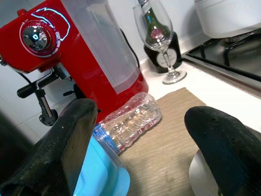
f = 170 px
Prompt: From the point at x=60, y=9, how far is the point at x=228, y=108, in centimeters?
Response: 32.8 centimeters.

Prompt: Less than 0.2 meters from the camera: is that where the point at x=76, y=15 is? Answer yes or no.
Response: No.

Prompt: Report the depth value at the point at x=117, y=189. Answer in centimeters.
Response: 14.0 centimeters.

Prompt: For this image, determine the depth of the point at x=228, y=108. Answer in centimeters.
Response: 24.7 centimeters.

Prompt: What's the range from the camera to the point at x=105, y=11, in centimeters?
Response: 33.6 centimeters.

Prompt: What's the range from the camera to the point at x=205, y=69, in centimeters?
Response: 38.7 centimeters.

